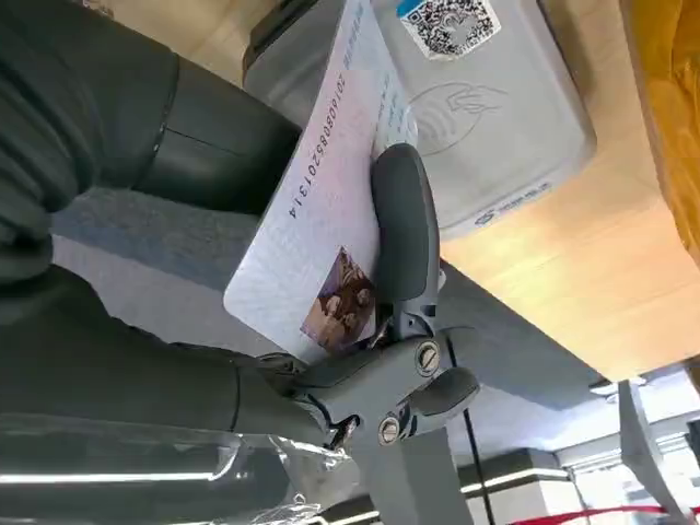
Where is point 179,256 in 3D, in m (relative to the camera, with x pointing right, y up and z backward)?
(-0.490, 0.017, -1.402)

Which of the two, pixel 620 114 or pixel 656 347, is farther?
pixel 656 347

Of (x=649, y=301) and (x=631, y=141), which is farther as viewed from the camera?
(x=649, y=301)

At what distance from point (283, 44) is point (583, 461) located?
5861 mm

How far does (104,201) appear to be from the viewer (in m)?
1.189

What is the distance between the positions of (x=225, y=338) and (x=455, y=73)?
5.944ft

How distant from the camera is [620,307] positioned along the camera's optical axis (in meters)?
0.374

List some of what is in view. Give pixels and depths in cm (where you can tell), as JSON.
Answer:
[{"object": "sensor", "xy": [494, 119], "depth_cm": 15.9}, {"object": "card", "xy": [335, 219]}]

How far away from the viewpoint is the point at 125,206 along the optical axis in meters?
1.213

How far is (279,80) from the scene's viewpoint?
0.145m

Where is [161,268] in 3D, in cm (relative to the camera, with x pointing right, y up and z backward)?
(-55.5, -1.8, -143.2)

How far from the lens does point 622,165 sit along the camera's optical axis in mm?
231

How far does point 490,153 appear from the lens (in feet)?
0.564

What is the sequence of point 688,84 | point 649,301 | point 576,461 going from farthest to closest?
point 576,461 → point 649,301 → point 688,84

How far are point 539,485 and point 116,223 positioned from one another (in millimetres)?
4483

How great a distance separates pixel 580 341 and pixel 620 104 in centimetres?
28.0

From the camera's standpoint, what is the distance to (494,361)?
8.281ft

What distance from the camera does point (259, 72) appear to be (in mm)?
144
